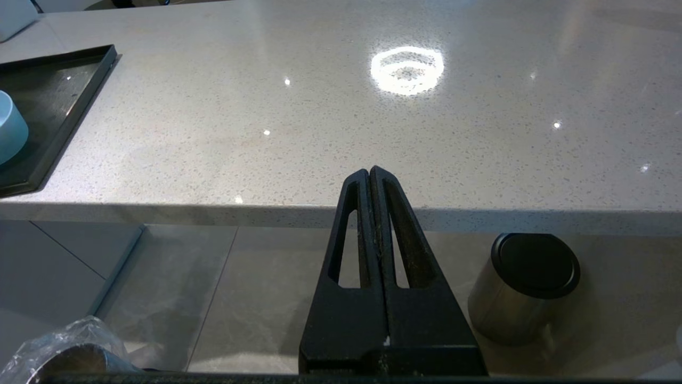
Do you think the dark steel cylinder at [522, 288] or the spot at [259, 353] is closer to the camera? dark steel cylinder at [522, 288]
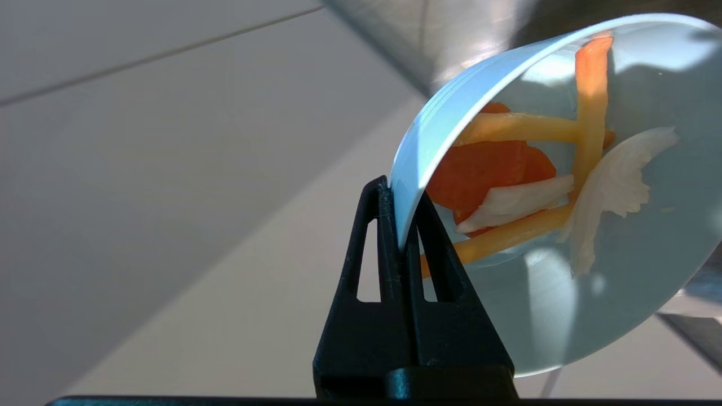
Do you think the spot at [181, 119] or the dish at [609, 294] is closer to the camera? dish at [609, 294]
